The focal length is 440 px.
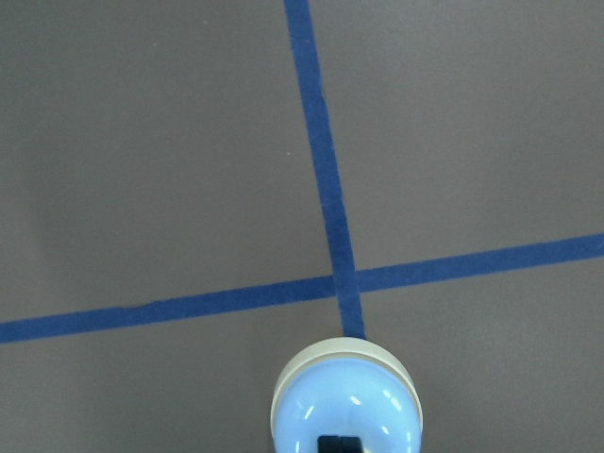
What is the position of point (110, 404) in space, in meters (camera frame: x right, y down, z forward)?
(-0.089, 0.084, 0.203)

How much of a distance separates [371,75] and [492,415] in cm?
16.0

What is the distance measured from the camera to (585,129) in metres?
0.181

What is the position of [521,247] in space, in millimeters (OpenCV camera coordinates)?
(94, 10, 187)

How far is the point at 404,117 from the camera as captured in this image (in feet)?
0.604

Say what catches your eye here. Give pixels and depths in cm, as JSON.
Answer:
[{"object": "bell", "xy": [345, 400], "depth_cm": 16.5}]

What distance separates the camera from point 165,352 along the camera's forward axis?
7.86 inches

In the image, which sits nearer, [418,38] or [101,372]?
[418,38]

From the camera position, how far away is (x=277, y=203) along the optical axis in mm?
190

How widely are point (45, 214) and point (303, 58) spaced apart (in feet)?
0.438

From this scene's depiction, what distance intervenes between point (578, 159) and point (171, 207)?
176mm

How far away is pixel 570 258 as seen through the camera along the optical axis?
0.187m

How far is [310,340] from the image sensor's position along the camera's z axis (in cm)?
19.6

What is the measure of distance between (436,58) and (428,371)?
136 millimetres

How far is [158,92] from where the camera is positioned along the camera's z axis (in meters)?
0.187

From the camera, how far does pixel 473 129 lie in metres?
0.183
